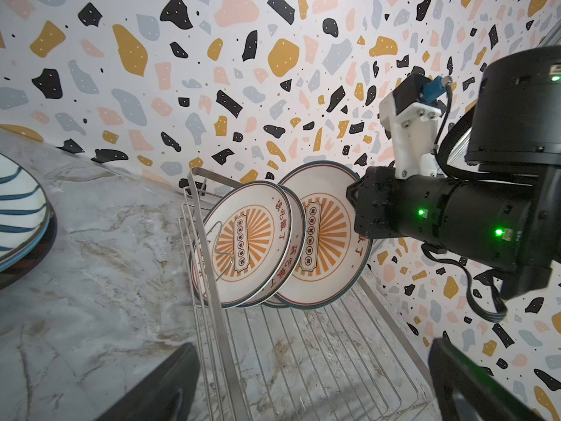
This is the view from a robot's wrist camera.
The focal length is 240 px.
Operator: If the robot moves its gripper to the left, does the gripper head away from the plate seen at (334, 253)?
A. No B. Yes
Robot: B
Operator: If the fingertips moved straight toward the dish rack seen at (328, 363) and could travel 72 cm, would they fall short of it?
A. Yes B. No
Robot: B
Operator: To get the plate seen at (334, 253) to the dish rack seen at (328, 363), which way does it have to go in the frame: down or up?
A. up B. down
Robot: B
